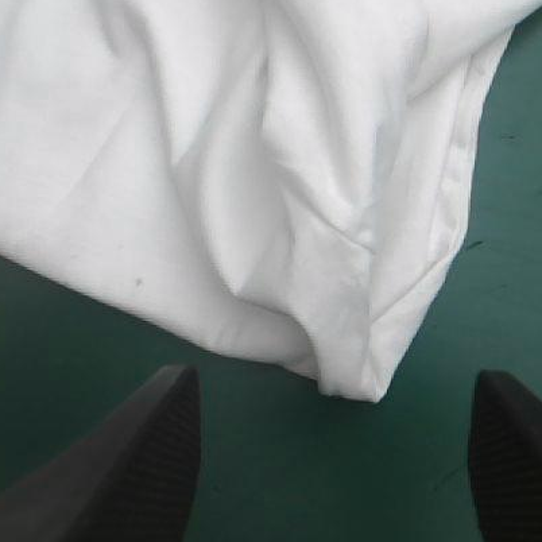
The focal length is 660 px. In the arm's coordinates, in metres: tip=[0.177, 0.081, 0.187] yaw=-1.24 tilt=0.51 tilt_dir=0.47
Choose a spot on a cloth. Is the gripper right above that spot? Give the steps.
Cloth: pixel (219, 140)
Spot straight below the gripper: (350, 385)
Offset right in the picture: about -0.045 m
Offset up in the picture: about 0.079 m
Picture right, in the arm's axes = (cos(yaw), sin(yaw)) = (cos(-1.24), sin(-1.24)) = (0.325, -0.946)
Picture up, in the arm's axes = (-sin(yaw), cos(yaw)) = (0.946, 0.325)
Move = offset right * picture right + offset up * picture up = -0.045 * (0.325, -0.946) + 0.079 * (0.946, 0.325) = (0.060, 0.068) m
Goal = tip + move = (0.177, 0.081) + (0.060, 0.068) = (0.237, 0.149) m
Distance to move = sqrt(0.060^2 + 0.068^2) = 0.091 m
Lined up (within 0.02 m)? 0.091 >= 0.02, so no
